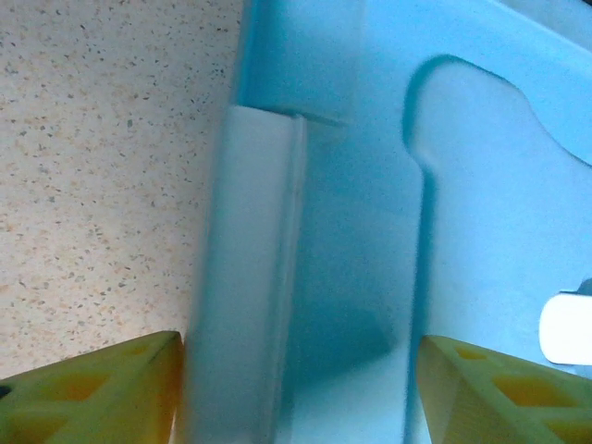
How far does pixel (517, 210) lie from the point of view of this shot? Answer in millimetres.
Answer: ~133 millimetres
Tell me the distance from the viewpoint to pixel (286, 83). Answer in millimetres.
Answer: ~100 millimetres
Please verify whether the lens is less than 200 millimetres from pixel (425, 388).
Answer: yes
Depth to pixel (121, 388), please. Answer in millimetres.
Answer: ~63 millimetres
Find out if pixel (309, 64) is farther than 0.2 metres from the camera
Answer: no
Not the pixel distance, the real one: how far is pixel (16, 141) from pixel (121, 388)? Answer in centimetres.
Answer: ~22.5 centimetres
